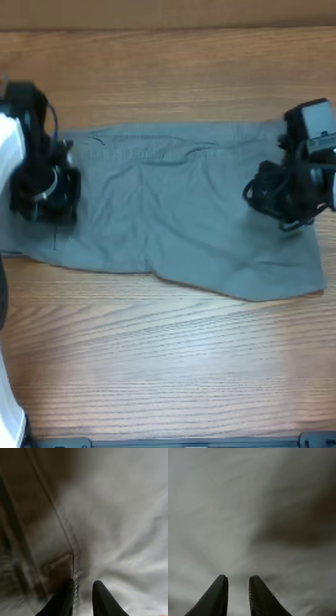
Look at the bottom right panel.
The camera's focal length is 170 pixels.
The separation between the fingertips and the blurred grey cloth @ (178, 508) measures 11 centimetres.
